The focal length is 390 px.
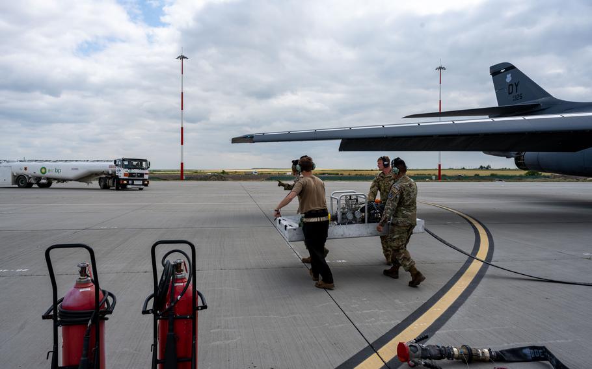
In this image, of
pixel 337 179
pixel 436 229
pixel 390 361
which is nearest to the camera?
pixel 390 361

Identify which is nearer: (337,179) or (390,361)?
(390,361)

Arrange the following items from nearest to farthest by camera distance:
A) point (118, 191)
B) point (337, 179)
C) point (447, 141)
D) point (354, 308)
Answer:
1. point (354, 308)
2. point (447, 141)
3. point (118, 191)
4. point (337, 179)

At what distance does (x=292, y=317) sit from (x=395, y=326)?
1197 millimetres

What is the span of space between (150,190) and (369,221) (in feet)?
86.4

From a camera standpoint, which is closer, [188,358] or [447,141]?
[188,358]

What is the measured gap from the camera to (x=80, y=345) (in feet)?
9.39

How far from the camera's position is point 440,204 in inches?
754

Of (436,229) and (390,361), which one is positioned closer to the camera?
(390,361)

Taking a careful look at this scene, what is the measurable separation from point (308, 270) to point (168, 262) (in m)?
4.21

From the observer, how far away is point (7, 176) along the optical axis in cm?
3484

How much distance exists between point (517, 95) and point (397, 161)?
16.5 m

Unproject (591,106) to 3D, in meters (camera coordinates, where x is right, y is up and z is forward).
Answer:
(11.28, 2.97, 15.08)

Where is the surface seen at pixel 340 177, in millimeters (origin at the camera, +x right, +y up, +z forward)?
(6167, 1035, 54594)

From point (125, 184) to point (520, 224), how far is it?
26.2m

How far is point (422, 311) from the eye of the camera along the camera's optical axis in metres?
4.92

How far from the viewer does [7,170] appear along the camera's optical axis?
114 ft

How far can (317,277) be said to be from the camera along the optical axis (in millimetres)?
6188

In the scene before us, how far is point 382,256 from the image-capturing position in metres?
8.09

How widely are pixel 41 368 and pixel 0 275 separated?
13.1ft

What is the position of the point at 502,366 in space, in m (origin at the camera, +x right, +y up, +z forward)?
(1.91, -1.68, 3.65)

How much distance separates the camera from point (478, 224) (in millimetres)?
12586

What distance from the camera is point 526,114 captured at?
1823 cm
